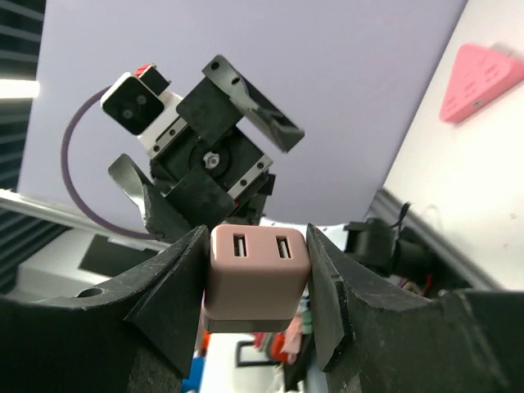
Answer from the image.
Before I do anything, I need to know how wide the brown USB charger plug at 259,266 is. 3.8 cm
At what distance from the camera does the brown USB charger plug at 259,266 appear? 12.1 cm
